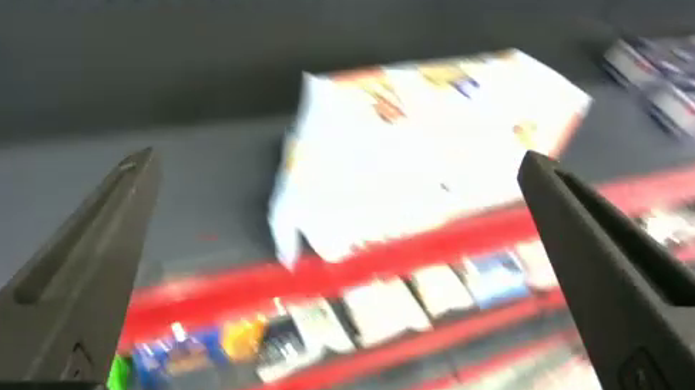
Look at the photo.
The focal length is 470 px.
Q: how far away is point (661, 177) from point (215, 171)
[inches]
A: around 18.6 inches
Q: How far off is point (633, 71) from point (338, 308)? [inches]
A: around 19.8 inches
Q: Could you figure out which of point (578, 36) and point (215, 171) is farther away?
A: point (578, 36)
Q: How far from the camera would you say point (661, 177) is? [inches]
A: around 20.9 inches
